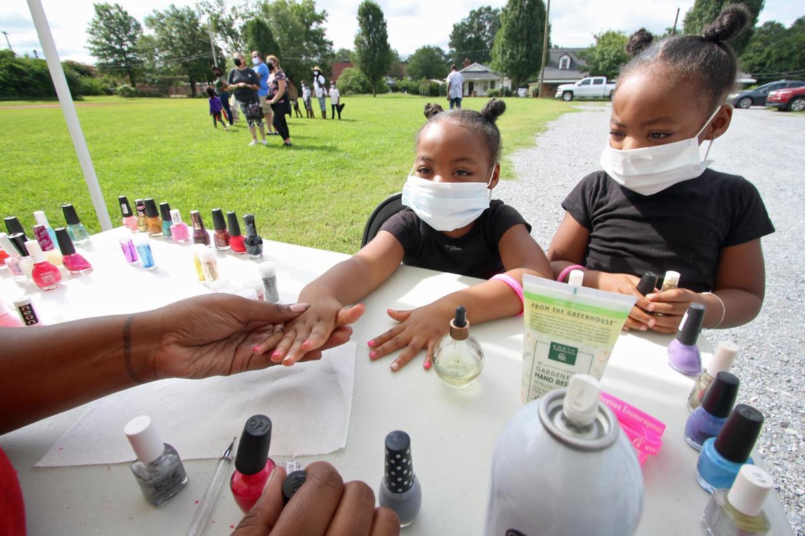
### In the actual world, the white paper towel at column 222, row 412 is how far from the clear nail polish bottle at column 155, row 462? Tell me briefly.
That's roughly 8 centimeters.

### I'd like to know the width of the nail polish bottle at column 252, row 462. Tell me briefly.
Just about 3 centimeters.

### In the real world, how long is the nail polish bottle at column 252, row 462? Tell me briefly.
I make the nail polish bottle at column 252, row 462 about 7 centimeters.

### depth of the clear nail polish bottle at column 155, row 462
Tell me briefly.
Looks like 32 centimeters.

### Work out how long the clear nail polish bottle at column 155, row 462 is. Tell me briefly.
Approximately 6 centimeters.

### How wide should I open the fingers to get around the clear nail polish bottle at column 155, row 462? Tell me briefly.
Best guess: 4 centimeters.

